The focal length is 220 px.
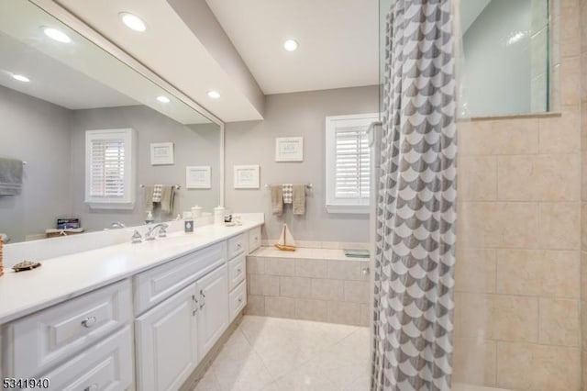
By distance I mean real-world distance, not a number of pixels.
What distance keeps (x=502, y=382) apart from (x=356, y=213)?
1.61 m

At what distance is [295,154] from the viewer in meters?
2.61

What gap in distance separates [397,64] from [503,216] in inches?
35.8

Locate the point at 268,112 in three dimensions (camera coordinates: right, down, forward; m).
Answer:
(-0.31, -1.03, 2.68)

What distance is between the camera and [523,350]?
1.06 meters

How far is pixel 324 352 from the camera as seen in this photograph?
5.68ft

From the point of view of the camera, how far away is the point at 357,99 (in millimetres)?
2502

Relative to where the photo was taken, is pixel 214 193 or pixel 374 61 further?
pixel 214 193

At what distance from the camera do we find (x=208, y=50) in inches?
56.4

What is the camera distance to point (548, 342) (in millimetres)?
1035

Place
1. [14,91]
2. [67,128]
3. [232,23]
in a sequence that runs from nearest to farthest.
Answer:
1. [14,91]
2. [67,128]
3. [232,23]

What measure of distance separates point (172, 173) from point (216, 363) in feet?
5.35

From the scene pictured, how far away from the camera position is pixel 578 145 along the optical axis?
0.99 metres

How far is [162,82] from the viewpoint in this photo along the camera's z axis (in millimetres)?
1746

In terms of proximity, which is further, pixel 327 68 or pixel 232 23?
pixel 327 68

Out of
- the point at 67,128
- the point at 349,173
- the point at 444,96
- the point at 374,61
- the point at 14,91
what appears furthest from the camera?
the point at 349,173

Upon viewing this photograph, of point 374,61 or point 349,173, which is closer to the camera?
point 374,61

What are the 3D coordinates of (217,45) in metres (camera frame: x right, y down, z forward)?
(-0.54, -1.08, 1.55)

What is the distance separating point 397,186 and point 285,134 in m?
2.05

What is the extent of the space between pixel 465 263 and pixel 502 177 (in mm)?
621

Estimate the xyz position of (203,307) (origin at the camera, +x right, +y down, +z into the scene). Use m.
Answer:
(-0.61, 0.75, 1.45)

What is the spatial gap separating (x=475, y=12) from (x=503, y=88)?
0.57 metres

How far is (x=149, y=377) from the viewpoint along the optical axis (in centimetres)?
103
